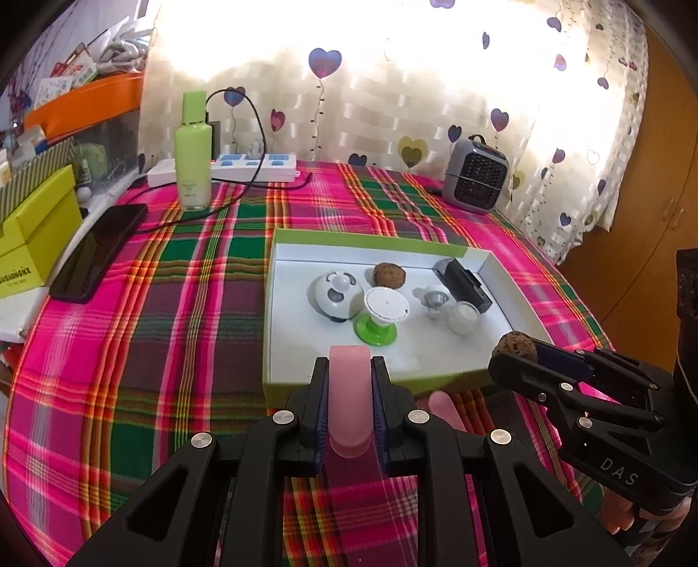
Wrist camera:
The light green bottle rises 14.1 cm from the table.
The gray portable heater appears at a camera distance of 39.5 cm.
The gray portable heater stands 12.2 cm high.
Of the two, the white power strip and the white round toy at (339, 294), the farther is the white power strip.
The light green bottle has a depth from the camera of 22.5 cm.
